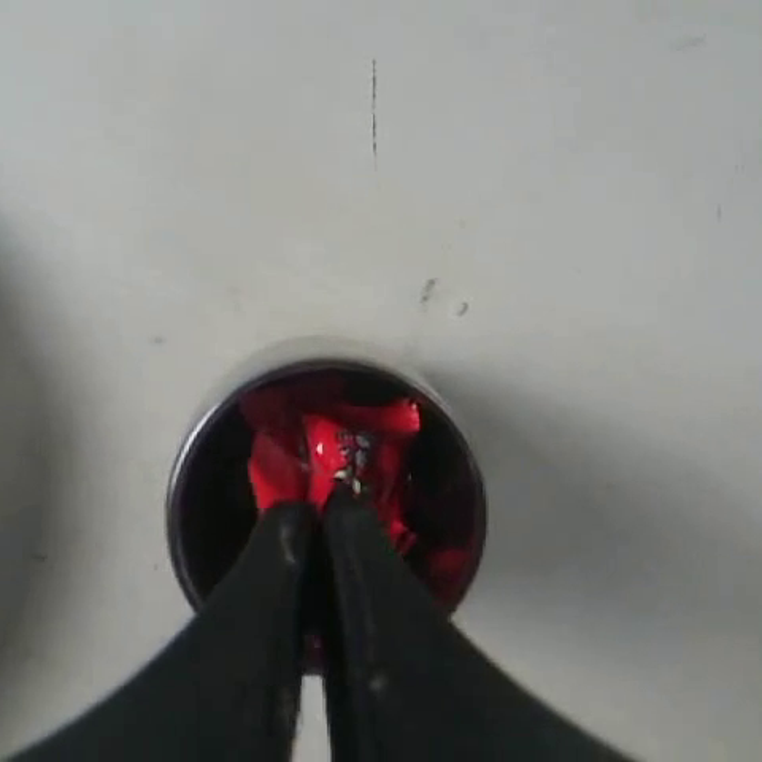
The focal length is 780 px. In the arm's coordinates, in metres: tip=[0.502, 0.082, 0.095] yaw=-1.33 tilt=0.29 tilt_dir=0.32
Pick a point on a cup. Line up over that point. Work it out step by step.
Cup: at (181, 477)
Going straight down, the gripper lands at: (325, 430)
Offset right in the picture ≈ -0.029 m
Offset up in the picture ≈ 0.002 m
Picture right, in the arm's axes = (cos(yaw), sin(yaw)) = (cos(-1.33), sin(-1.33)) = (0.238, -0.971)
Picture up, in the arm's axes = (-sin(yaw), cos(yaw)) = (0.971, 0.238)
Move = offset right × picture right + offset up × picture up = -0.029 × (0.238, -0.971) + 0.002 × (0.971, 0.238) = (-0.005, 0.029) m
Target = tip + move = (0.502, 0.082) + (-0.005, 0.029) = (0.497, 0.111) m
Distance to move = √((-0.005)² + 0.029²) = 0.029 m
Lined up before the move (within 0.02 m)? 0.029 ≥ 0.02, so no
